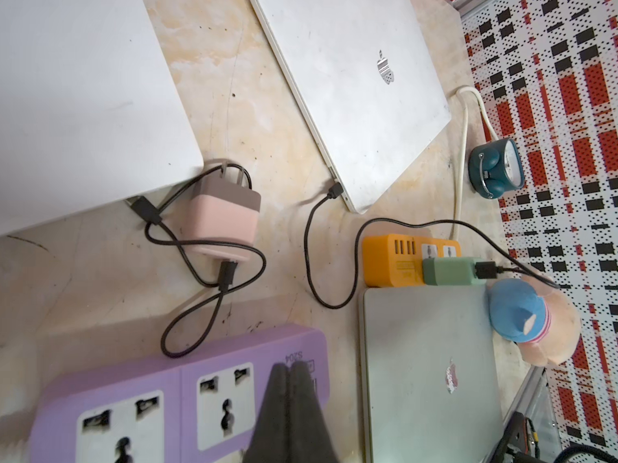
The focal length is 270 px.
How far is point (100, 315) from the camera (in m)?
0.145
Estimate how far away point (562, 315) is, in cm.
41.2
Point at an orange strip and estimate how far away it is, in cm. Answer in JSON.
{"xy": [391, 259], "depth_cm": 26.2}
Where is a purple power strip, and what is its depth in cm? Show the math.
Position in the image: (163, 386)
Edges: (28, 446), (328, 376)
Apparent span = √((328 - 28)² + (446 - 376)²) = 308 px
Physical span ≈ 15.8 cm
Distance = focal length · physical span / apparent span = 270 · 15.8 / 308 = 13.9 cm
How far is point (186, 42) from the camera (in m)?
0.193
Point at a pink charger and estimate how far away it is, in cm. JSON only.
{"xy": [224, 221], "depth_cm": 16.6}
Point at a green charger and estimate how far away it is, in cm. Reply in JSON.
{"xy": [450, 269], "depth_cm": 26.8}
